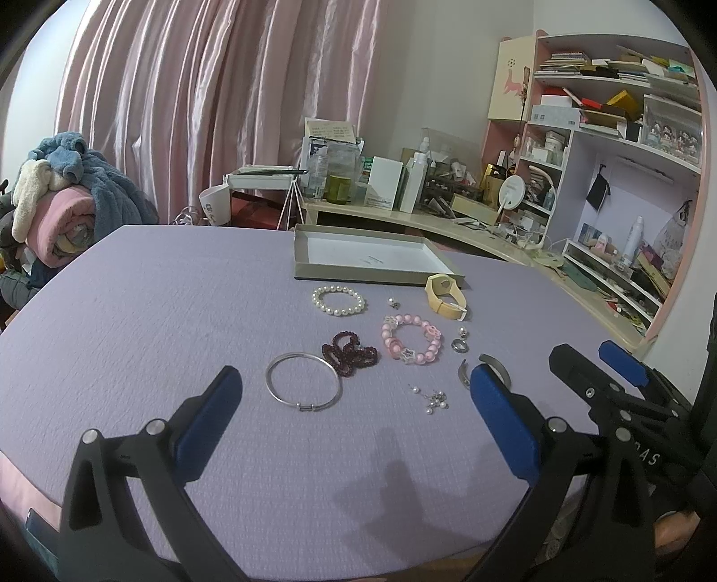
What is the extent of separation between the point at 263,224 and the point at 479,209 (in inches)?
35.22

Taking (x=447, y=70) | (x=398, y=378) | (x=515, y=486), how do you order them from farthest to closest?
1. (x=447, y=70)
2. (x=398, y=378)
3. (x=515, y=486)

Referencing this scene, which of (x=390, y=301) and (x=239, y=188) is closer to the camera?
(x=390, y=301)

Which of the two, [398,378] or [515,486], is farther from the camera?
[398,378]

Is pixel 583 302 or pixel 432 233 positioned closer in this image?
pixel 583 302

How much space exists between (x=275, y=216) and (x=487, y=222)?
89.4 cm

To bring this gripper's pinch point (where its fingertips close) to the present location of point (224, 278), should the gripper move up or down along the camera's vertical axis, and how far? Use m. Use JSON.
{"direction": "up", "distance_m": 0.056}

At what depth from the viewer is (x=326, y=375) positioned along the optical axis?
25.8 cm

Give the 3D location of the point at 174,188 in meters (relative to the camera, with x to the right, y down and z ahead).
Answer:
(-0.799, -0.459, 0.951)

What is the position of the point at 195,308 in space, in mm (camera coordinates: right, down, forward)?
(-202, 20, 301)

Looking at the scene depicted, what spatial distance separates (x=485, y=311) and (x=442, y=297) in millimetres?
77

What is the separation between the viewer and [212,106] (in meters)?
0.82

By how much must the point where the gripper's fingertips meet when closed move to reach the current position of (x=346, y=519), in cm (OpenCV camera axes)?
(-0.7, 12.0, 1.1)

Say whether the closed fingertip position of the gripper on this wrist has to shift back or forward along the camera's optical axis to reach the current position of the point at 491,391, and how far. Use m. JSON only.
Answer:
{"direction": "back", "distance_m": 0.040}

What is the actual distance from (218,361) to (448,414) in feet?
0.76

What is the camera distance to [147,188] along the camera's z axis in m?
0.92

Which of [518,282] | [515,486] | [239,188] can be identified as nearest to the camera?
[515,486]

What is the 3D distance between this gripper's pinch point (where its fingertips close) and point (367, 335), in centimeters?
19.4

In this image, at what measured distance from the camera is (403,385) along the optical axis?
264 mm

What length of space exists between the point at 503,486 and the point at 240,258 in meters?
0.47

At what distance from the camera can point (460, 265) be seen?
1.937ft

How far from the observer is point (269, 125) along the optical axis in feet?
3.09

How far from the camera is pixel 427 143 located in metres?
1.14

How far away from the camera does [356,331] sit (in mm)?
327

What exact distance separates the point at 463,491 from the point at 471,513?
22 mm

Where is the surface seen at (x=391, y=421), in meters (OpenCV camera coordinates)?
(0.030, 0.114, 0.222)

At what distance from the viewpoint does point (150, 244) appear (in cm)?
42.4
